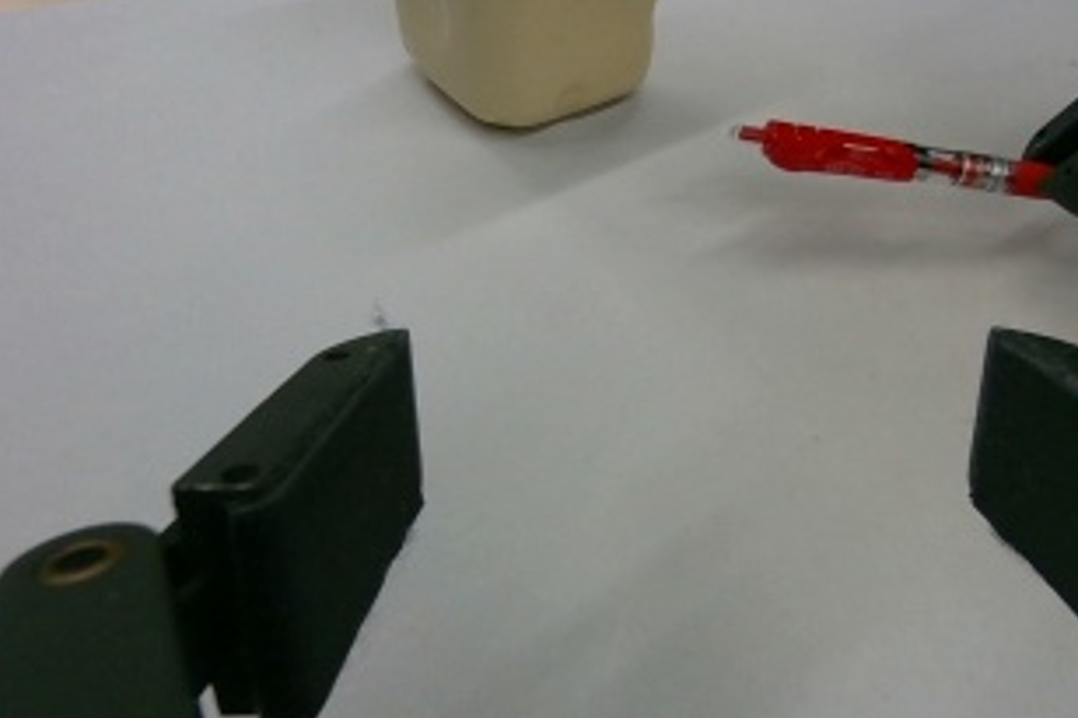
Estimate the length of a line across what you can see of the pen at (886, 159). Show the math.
Actual span ~ 10.4 cm
Edges: (739, 139), (1044, 182)
Span in the image = sqrt((1044 - 739)**2 + (182 - 139)**2) = 308 px
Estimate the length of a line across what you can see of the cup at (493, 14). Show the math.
Actual span ~ 9.8 cm
Edges: (397, 14), (652, 14)
Span in the image = 652 - 397 = 255 px
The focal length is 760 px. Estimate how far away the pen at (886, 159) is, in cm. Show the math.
Distance = focal length * actual span / span in the image = 760 * 10.4 / 308 = 25.7 cm
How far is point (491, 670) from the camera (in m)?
0.15
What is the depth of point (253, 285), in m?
0.23
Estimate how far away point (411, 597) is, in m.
0.16
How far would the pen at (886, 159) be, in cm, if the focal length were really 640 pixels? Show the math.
Distance = focal length * actual span / span in the image = 640 * 10.4 / 308 = 21.6 cm
